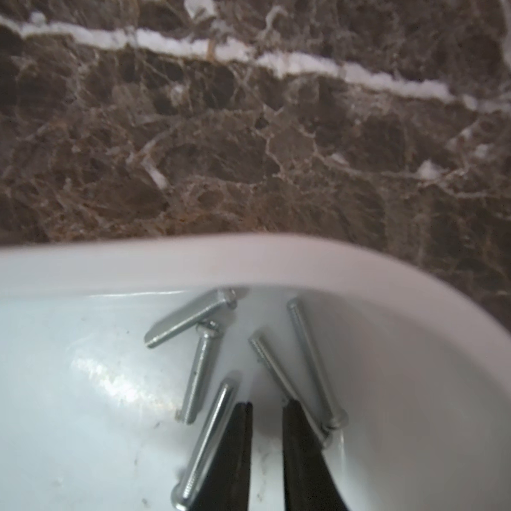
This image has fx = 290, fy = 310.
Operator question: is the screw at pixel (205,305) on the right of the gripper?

nope

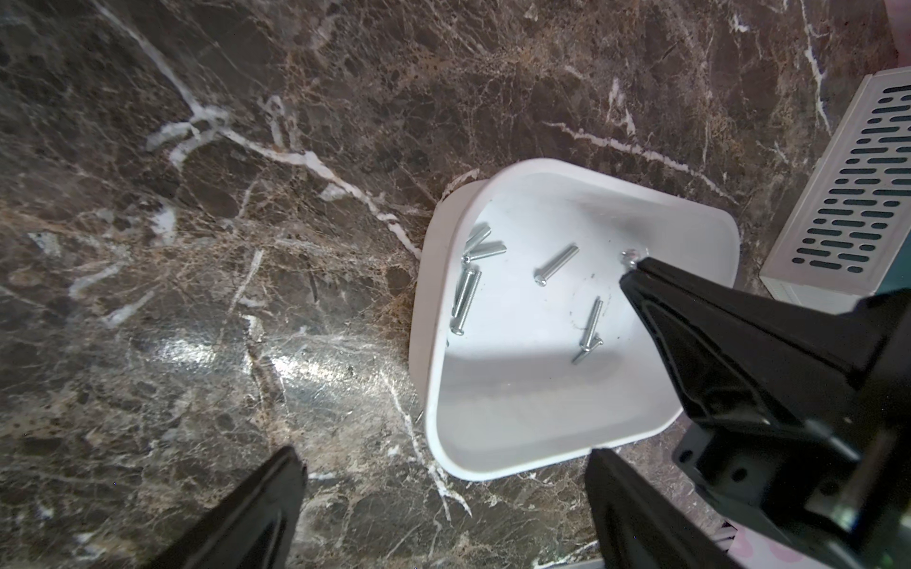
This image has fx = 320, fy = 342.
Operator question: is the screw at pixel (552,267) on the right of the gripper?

yep

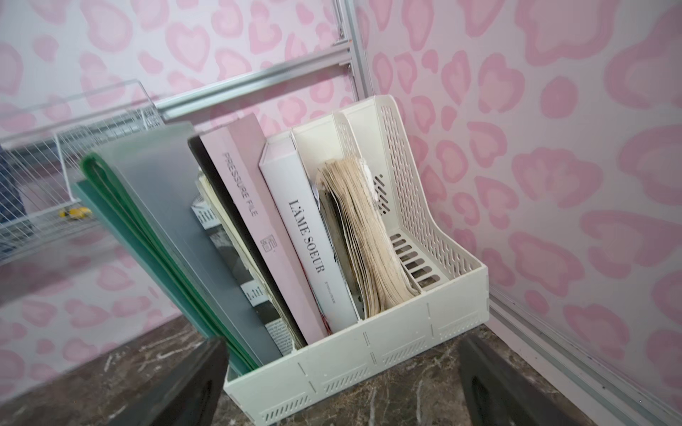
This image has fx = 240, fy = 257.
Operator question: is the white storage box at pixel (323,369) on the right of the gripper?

nope

